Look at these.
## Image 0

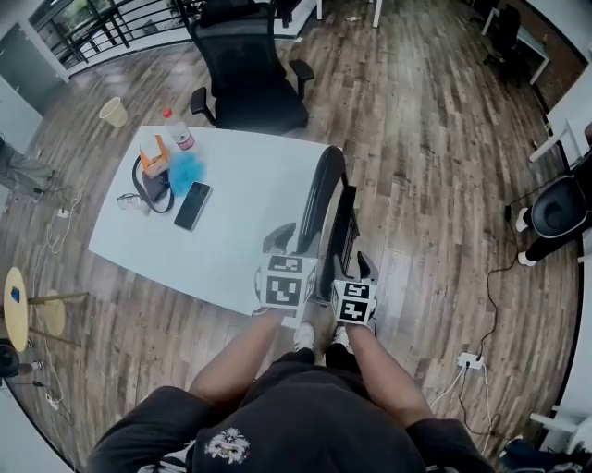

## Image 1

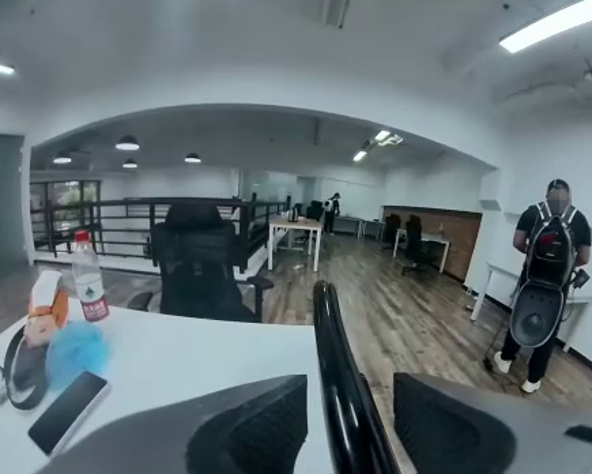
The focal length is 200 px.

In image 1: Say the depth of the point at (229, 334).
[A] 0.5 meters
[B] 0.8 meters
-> A
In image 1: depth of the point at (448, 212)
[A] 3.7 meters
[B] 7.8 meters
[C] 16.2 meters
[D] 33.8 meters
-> A
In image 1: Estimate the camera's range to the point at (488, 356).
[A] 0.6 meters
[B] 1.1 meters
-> B
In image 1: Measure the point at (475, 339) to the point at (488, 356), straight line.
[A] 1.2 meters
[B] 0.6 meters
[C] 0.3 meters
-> C
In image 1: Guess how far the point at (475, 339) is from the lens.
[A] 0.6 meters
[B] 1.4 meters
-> B
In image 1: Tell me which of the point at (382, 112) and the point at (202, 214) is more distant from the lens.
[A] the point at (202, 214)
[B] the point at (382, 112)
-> B
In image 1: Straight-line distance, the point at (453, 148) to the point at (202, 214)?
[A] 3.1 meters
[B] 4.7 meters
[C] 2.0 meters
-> A
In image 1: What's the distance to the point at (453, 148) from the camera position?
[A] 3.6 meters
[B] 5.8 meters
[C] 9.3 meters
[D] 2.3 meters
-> D
